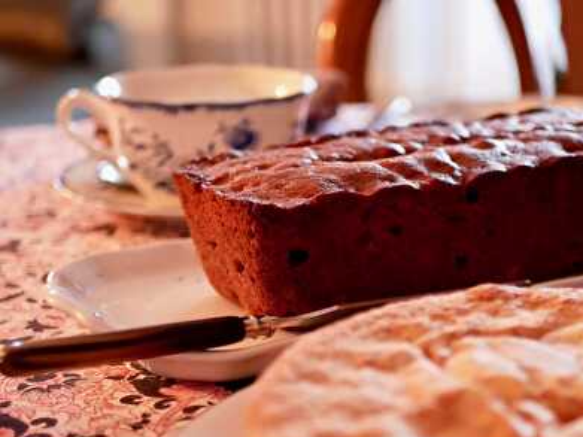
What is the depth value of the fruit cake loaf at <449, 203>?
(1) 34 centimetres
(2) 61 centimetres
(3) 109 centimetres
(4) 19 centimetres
2
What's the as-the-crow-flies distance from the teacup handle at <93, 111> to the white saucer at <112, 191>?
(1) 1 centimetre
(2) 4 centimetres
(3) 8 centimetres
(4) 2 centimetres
2
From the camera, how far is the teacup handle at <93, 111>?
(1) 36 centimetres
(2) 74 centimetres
2
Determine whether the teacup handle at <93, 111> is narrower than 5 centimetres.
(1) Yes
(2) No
1
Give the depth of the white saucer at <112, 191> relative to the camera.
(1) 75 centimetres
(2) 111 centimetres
1
